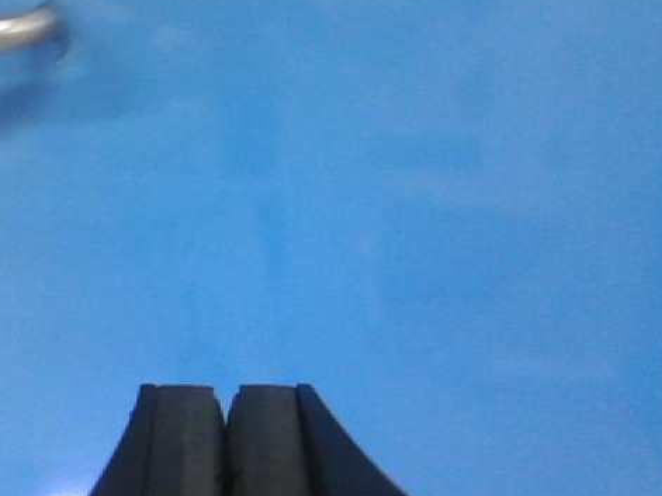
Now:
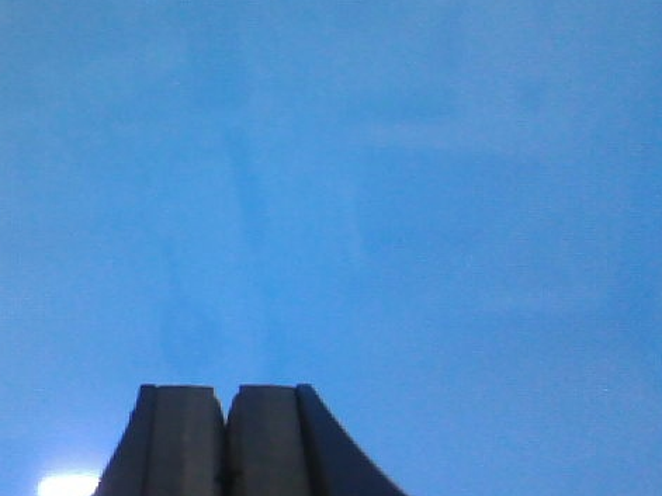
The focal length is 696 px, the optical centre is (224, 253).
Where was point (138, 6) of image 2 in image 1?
[187, 138]
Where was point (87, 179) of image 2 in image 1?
[129, 282]
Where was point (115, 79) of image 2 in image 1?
[162, 198]
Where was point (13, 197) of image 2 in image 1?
[59, 294]
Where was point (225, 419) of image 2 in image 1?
on the gripper
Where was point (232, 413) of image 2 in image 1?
on the gripper
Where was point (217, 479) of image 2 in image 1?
on the gripper
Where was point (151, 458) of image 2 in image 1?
on the gripper
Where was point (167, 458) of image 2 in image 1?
on the gripper
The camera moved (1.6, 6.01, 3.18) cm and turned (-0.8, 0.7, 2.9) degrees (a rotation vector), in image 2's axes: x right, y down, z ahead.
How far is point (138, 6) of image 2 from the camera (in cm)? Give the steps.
In image 1: (187, 138)
Lens distortion: small
Corrected for the turn = (187, 138) rotated by (0.8, -0.7, -2.9) degrees = (172, 130)
Shift in y = 130 - 6 = 124 px
Pixels from centre = 130 - 253 = -123 px
Depth = (focal length * move down - pixels from centre * move ahead) / shift = (696 * 6.01 - (-123) * 3.18) / 124 = (4182.96 - (-391.14)) / 124 = 4574.1 / 124 = 36.9 cm
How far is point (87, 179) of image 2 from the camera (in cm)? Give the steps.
In image 1: (129, 282)
Lens distortion: small
Corrected for the turn = (129, 282) rotated by (0.8, -0.7, -2.9) degrees = (122, 277)
Shift in y = 277 - 179 = 98 px
Pixels from centre = 277 - 253 = 24 px
Depth = (focal length * move down - pixels from centre * move ahead) / shift = (696 * 6.01 - 24 * 3.18) / 98 = (4182.96 - 76.32) / 98 = 4106.64 / 98 = 41.9 cm
